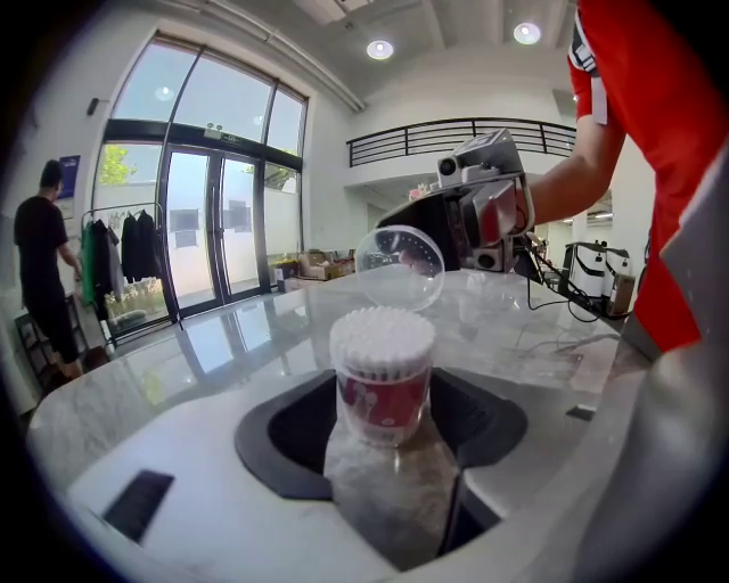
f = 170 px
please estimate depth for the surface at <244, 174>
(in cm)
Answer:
199.9 centimeters
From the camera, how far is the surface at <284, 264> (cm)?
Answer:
270.5 centimeters
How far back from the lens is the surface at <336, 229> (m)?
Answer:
3.850 meters
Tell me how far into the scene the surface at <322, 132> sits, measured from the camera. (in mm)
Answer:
2839 millimeters
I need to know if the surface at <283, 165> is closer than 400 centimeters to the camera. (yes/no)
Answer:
yes
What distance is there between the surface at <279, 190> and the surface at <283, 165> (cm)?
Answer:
46.9 centimeters
